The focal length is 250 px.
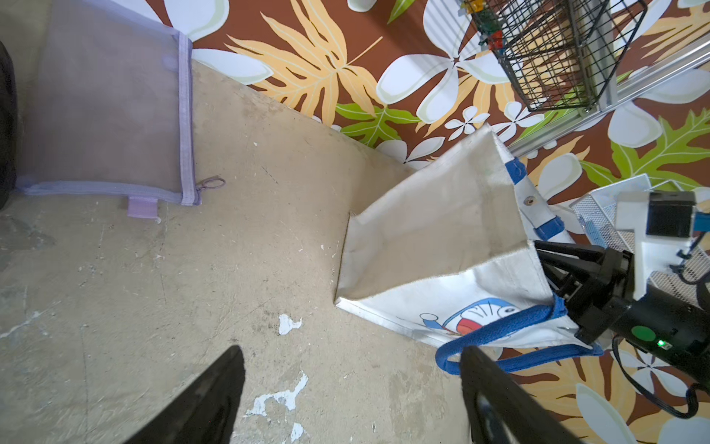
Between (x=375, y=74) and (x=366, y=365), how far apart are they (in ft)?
1.380

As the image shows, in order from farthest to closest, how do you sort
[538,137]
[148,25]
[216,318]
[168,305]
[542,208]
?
[538,137], [542,208], [148,25], [216,318], [168,305]

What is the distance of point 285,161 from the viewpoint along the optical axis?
1.219 feet

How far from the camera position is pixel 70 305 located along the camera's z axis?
18.3 centimetres

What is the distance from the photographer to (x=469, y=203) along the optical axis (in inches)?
10.54

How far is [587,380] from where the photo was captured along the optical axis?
52.8 cm

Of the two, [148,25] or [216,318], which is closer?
[216,318]

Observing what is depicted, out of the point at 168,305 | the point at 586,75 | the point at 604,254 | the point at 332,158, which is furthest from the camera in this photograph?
the point at 586,75

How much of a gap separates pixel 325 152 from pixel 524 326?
359 mm

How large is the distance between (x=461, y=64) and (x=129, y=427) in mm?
578

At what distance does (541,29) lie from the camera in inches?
15.37

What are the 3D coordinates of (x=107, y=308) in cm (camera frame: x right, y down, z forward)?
(-19.5, 6.4, 19.5)

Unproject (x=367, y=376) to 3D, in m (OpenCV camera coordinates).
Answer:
(0.016, 0.193, 0.335)

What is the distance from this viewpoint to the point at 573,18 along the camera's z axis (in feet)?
1.209

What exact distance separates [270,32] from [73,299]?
1.124 feet

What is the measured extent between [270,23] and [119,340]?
0.361 metres

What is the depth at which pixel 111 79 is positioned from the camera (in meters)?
0.253

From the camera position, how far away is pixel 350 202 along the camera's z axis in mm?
438

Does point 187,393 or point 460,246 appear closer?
point 187,393

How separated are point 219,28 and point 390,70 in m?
0.253

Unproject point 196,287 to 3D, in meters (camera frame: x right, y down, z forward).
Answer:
(-0.153, 0.059, 0.240)

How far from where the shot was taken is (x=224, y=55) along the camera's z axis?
1.139ft

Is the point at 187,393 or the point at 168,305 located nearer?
the point at 187,393
